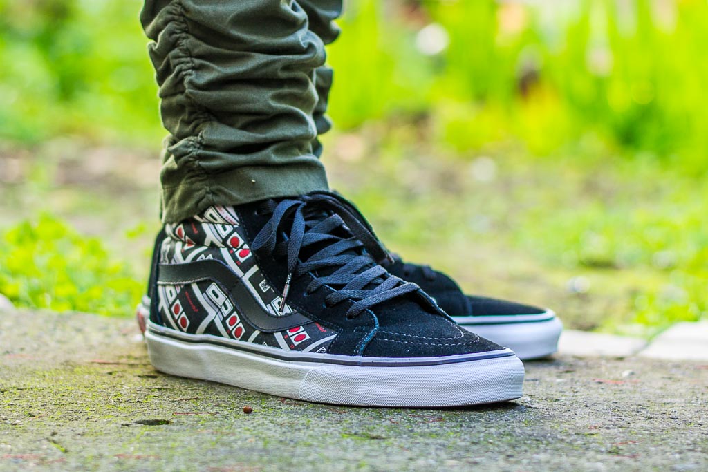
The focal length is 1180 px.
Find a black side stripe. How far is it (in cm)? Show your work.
Location: (232, 290)
Endpoints: (160, 265), (299, 325)
Apparent span = √((299 - 160)² + (325 - 265)²) = 151 px
True span ≈ 11.6 cm
Distance = focal length × true span / apparent span = 1180 × 11.6 / 151 = 90.6 cm
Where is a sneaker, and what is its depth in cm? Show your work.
Location: (310, 312)
Endpoints: (154, 266), (523, 379)
Apparent span = √((523 - 154)² + (379 - 266)²) = 386 px
True span ≈ 28.9 cm
Distance = focal length × true span / apparent span = 1180 × 28.9 / 386 = 88.3 cm
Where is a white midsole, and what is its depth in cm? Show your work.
Location: (343, 378)
Endpoints: (151, 361), (519, 389)
Apparent span = √((519 - 151)² + (389 - 361)²) = 369 px
True span ≈ 26.3 cm
Distance = focal length × true span / apparent span = 1180 × 26.3 / 369 = 84.1 cm
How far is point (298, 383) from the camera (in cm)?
85.3
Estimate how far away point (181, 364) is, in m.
0.926
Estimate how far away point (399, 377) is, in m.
0.829
